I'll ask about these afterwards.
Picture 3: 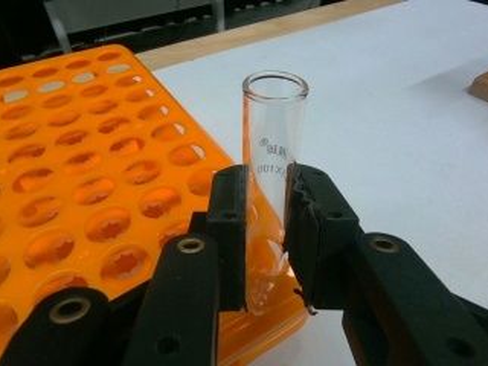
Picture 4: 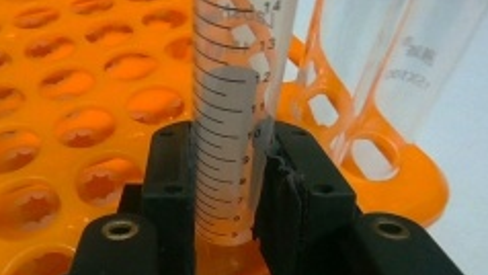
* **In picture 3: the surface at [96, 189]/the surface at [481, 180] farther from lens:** surface at [481, 180]
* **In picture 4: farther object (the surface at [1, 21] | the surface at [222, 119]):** surface at [1, 21]
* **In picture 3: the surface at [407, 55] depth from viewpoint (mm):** 346
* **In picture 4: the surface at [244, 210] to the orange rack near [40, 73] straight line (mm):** 96
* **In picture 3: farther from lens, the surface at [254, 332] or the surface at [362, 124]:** surface at [362, 124]
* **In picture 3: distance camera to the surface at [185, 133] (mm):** 175
